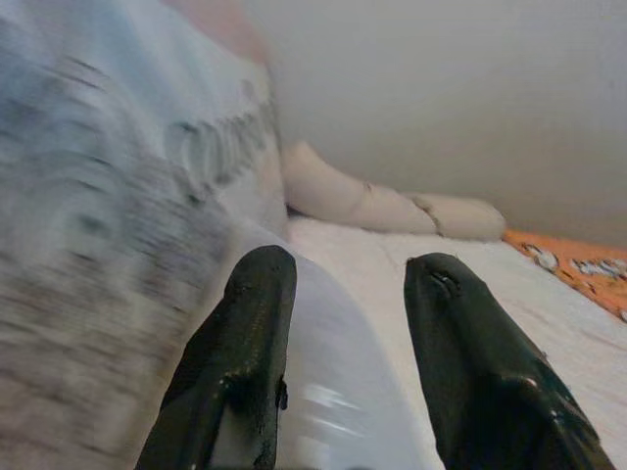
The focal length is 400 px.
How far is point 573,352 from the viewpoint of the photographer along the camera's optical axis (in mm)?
727

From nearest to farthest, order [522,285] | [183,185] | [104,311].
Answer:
[104,311] < [183,185] < [522,285]

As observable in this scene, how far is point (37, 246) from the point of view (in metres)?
0.145

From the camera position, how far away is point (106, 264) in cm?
18.8

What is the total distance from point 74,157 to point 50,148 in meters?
0.015

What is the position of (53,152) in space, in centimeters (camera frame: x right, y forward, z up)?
(-10.5, 15.7, 3.4)

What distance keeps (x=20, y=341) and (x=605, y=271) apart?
133.6 centimetres

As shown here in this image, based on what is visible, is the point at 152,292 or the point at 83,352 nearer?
the point at 83,352

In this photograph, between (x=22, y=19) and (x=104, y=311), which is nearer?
(x=22, y=19)

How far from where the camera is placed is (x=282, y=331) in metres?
0.075

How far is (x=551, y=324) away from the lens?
2.653 feet

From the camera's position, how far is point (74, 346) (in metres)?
0.162

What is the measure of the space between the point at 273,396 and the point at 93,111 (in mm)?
177

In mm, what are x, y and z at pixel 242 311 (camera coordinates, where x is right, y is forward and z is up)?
(-13, 71, -13)

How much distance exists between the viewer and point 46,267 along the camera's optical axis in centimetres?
14.9

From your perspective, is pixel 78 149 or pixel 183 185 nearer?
pixel 78 149

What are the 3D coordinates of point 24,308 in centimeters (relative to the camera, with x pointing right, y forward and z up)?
(-10.0, 13.6, -2.4)

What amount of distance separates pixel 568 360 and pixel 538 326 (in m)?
0.102

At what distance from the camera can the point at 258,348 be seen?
6.4 centimetres

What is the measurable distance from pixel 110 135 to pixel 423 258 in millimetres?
177

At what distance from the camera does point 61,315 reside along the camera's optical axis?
0.510 feet

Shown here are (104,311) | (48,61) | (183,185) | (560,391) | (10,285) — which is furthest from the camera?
(183,185)

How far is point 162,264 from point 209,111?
19.8 centimetres
